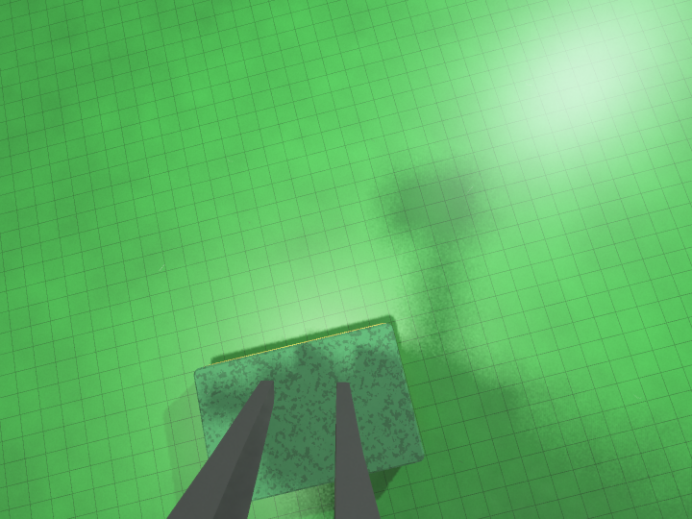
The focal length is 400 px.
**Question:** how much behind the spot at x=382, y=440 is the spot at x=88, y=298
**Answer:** 42 millimetres

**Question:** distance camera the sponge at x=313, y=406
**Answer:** 190 millimetres

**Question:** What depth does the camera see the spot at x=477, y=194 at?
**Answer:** 227 millimetres

